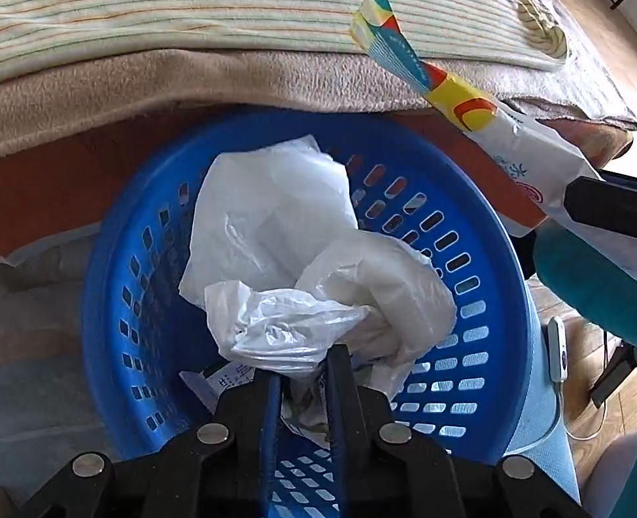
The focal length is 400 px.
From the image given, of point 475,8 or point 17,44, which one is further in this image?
point 475,8

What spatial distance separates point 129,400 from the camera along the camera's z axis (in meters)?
0.15

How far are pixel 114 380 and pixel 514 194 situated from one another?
402 millimetres

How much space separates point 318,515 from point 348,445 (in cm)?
15.4

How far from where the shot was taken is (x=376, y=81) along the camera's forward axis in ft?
0.58

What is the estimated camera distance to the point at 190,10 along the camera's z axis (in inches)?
5.88

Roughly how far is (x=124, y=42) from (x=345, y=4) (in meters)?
0.12

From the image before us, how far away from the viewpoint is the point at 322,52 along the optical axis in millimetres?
169

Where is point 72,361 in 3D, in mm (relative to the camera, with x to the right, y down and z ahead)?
(-250, 106, 347)

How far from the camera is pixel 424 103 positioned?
0.621 ft

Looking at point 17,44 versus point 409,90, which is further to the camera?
point 409,90

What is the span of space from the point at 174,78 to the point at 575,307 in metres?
0.50

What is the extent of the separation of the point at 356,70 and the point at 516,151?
8.3cm

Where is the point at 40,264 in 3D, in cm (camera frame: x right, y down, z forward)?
(-28.5, 0.6, 34.5)

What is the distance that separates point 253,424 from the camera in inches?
3.21

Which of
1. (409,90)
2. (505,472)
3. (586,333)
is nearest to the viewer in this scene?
(505,472)

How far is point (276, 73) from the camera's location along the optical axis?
154 mm

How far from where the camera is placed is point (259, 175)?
154 millimetres

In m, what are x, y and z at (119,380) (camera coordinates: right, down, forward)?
(-0.082, 0.051, 0.148)

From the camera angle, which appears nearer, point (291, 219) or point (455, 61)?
point (291, 219)

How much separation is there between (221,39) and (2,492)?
1.487 feet

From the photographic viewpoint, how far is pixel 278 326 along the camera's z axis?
0.341ft

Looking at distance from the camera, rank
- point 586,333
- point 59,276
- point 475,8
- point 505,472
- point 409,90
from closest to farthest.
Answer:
point 505,472, point 409,90, point 475,8, point 59,276, point 586,333
